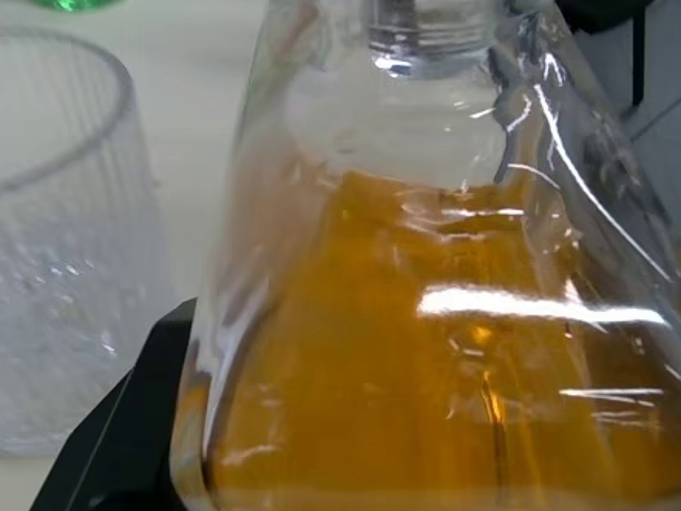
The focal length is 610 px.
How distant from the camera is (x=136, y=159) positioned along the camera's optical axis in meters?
0.133

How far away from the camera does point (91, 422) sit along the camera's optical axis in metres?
0.067

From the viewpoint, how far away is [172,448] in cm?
6.4

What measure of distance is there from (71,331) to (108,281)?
0.014 m

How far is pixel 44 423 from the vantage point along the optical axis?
0.157m

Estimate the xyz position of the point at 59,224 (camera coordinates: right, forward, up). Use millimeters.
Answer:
(-55, 121, 6)

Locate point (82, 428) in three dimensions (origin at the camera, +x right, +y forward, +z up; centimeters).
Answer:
(-2.8, 6.7, -1.9)

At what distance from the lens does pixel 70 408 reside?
0.511 feet

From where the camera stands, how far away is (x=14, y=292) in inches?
4.95

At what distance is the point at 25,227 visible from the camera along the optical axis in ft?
0.383

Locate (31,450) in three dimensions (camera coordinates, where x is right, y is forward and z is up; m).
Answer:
(-0.082, 0.165, -0.052)

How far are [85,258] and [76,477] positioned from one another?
7.6 cm

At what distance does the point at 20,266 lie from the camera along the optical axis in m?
0.122

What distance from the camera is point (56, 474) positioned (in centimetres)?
6.4

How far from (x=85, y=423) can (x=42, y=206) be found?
6.3 cm
